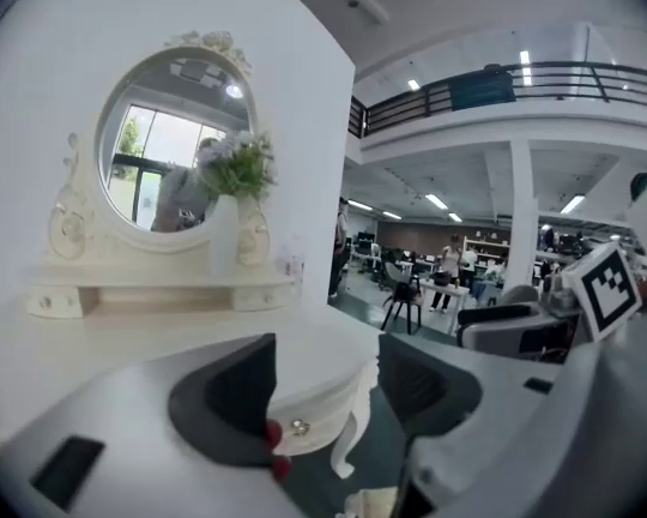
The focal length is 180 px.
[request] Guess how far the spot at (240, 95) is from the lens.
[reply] 431 mm.
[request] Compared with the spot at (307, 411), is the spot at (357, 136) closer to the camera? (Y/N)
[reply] N.
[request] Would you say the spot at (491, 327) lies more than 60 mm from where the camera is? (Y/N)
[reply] Y.
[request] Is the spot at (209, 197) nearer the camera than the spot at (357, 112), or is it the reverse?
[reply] The spot at (209, 197).
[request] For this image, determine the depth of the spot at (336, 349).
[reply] 373 mm.
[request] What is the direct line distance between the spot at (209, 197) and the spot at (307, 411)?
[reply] 540 mm.
